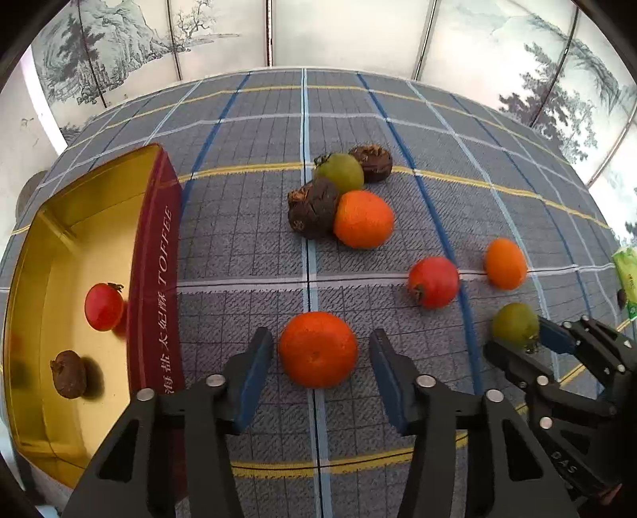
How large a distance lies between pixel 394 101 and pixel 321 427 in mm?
405

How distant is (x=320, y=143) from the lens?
0.219 meters

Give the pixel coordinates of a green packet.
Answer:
(628, 274)

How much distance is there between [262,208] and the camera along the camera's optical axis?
174 millimetres

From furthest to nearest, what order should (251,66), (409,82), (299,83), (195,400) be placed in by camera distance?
(251,66) > (409,82) > (299,83) > (195,400)

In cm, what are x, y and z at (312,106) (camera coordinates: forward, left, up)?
(26.1, 0.9, 20.7)

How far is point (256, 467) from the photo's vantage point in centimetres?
9.6

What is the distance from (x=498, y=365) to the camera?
0.116 meters

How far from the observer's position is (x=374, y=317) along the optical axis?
0.140 metres

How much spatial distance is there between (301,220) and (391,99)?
302mm

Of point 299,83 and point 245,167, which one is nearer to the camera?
point 245,167

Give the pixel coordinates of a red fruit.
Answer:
[104,305]

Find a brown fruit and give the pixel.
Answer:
(68, 373)

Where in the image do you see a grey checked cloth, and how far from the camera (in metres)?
[247,222], 0.168 metres

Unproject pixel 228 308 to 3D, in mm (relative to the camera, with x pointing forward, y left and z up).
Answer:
(138, 54, -23)

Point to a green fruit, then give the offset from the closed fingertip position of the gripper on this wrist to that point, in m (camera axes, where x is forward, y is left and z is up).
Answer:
(340, 171), offset (0.025, -0.015, 0.101)

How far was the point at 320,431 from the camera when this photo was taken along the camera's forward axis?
0.109 meters

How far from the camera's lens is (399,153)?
8.68 inches

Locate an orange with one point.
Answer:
(317, 349)

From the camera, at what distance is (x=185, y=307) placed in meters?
0.136

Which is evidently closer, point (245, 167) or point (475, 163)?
point (245, 167)

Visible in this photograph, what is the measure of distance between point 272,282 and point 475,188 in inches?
8.77

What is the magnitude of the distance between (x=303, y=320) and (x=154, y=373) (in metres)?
0.077
